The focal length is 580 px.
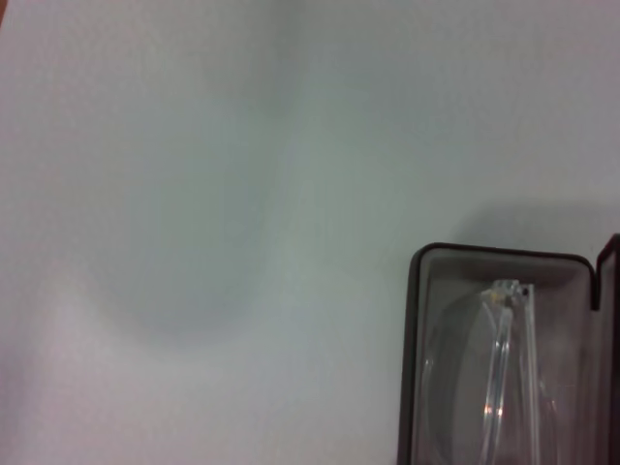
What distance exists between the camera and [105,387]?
0.745ft

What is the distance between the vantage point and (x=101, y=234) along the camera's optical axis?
234 mm

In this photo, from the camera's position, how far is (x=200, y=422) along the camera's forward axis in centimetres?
22.8

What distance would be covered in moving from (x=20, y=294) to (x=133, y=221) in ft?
0.17

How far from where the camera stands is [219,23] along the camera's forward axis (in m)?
0.25

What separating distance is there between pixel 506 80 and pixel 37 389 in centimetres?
22.8

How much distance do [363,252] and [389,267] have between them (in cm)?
1.2

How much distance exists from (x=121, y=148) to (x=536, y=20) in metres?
0.19

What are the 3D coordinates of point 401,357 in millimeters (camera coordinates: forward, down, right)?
(237, 50, 34)

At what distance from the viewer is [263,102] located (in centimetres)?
24.6

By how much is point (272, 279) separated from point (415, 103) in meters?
0.10

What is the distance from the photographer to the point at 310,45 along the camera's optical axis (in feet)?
0.82

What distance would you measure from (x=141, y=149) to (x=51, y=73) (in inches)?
1.88

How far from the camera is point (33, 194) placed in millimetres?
234

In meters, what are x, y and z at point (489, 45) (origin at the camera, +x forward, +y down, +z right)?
(0.257, -0.082, 0.075)

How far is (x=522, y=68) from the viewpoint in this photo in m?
0.26

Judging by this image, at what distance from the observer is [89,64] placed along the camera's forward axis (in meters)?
0.24

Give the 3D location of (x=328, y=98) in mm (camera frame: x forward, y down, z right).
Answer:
(248, -58, 5)
